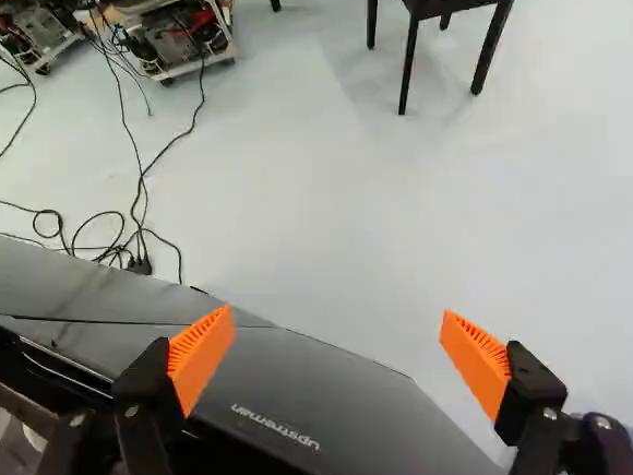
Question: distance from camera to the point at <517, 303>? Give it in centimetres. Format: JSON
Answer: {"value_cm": 80.9}

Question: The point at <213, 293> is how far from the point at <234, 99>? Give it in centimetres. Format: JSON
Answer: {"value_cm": 93.9}

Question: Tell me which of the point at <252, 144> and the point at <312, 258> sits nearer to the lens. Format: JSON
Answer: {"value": "point at <312, 258>"}

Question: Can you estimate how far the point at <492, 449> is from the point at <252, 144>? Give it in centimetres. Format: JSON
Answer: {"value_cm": 143.7}

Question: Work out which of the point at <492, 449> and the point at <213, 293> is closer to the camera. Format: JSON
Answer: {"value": "point at <492, 449>"}

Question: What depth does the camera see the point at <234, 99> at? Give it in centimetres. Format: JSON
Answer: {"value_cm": 135.3}

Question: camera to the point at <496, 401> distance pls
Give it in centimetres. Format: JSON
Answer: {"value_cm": 10.7}

